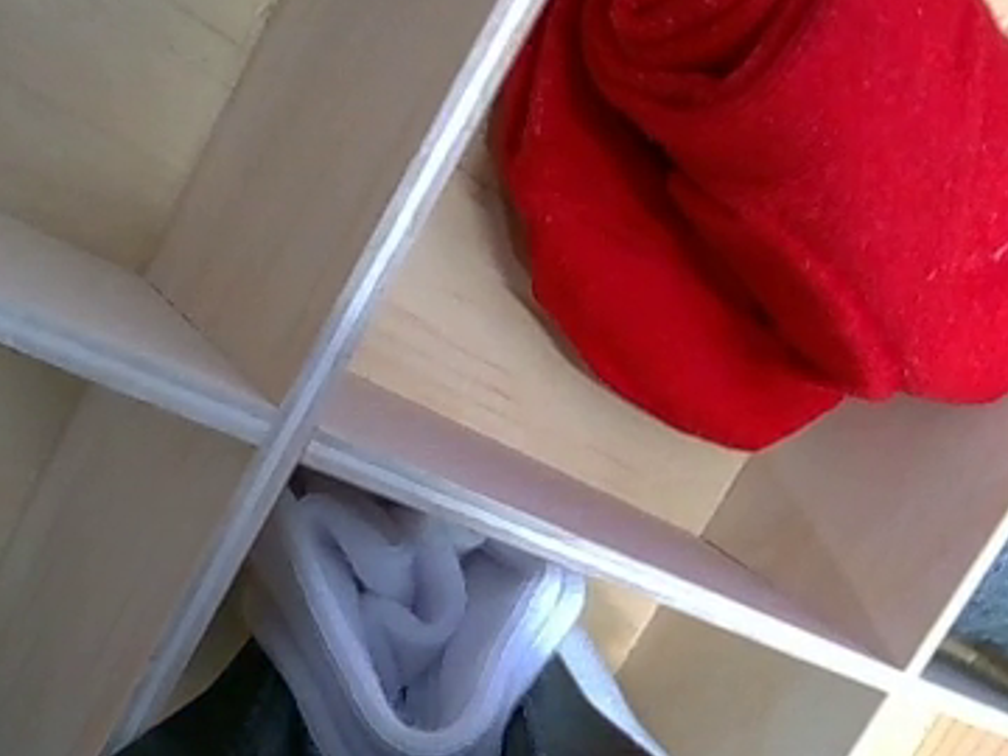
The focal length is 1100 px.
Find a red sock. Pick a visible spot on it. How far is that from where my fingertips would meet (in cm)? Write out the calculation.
Where the fingertips would meet: pixel (417, 630), depth ~ 14.9 cm
Red sock: pixel (796, 186), depth ~ 11.5 cm
Forward = object depth - fingertip depth = 11.5 - 14.9 = -3.4 cm
Right of the fingertips ~ 4.1 cm
Down from the fingertips ~ -5.1 cm
Straight-line distance = sqrt(forward**2 + right**2 + down**2) = sqrt((-3.4)**2 + 4.1**2 + (-5.1)**2) = 7.4 cm
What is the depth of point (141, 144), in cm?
12.0
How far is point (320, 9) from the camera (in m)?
0.112
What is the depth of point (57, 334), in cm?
8.1
